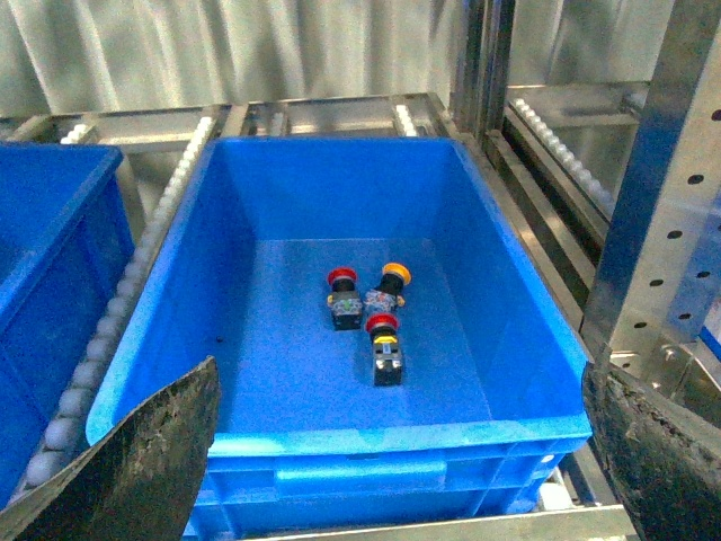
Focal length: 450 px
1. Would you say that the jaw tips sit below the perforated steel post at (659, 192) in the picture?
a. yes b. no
a
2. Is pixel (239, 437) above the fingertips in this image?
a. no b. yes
a
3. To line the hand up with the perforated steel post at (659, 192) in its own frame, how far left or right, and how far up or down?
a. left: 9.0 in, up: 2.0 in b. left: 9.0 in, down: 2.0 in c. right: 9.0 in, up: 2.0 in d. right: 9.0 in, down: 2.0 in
d
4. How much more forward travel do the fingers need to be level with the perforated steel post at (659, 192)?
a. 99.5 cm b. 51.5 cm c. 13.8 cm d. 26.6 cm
d
